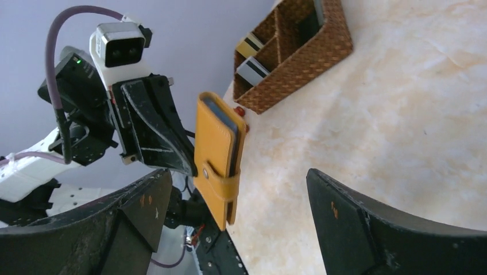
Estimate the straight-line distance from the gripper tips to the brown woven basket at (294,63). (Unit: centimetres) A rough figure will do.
36

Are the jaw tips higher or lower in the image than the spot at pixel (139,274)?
higher

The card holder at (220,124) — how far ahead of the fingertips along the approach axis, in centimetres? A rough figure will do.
4

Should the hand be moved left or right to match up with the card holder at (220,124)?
left

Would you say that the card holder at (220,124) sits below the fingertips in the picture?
no

